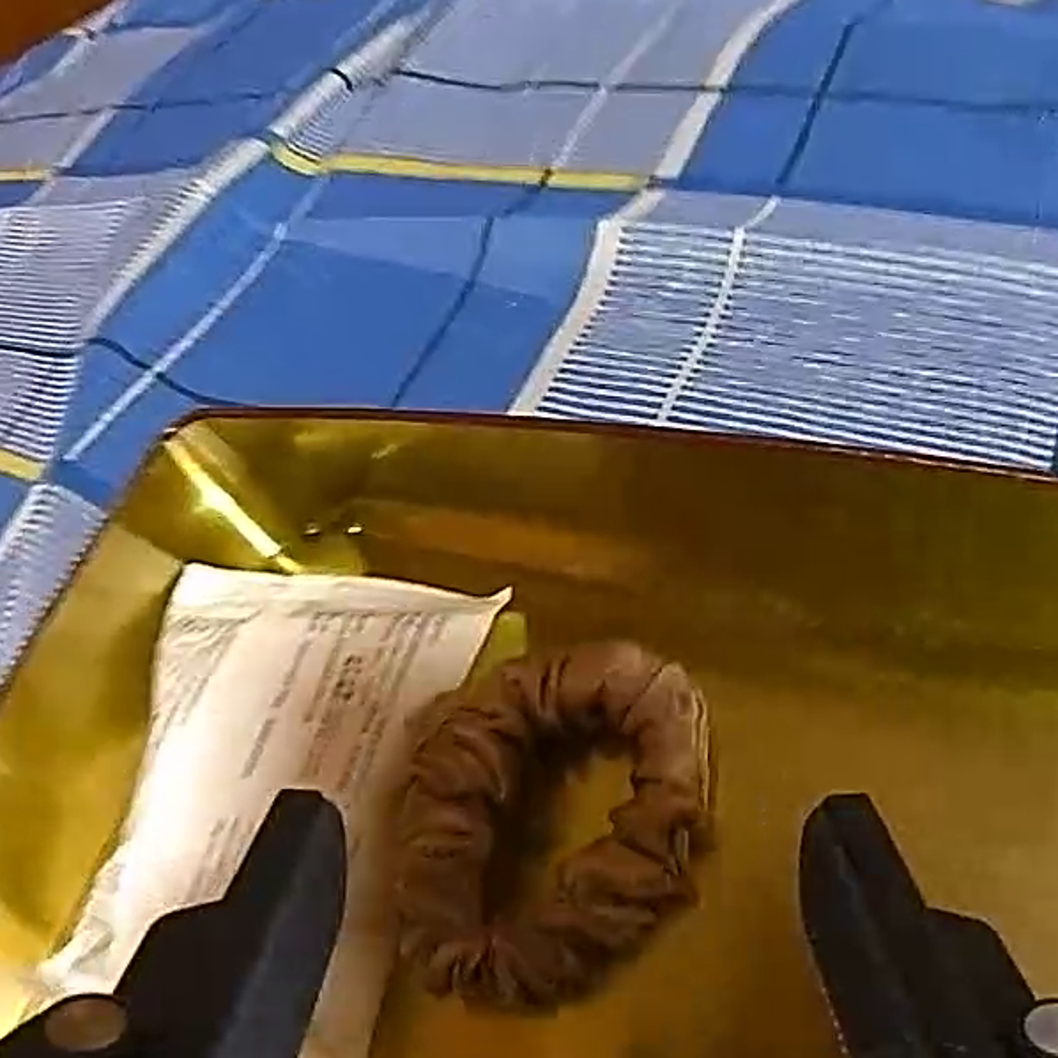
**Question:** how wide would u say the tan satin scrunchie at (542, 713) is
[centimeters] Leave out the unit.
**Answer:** 5.6

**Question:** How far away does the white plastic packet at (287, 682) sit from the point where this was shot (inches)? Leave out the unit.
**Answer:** 8.6

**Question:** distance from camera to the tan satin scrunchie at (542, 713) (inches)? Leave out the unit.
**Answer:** 8.1

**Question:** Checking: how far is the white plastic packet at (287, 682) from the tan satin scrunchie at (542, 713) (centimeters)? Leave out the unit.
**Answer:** 5.4

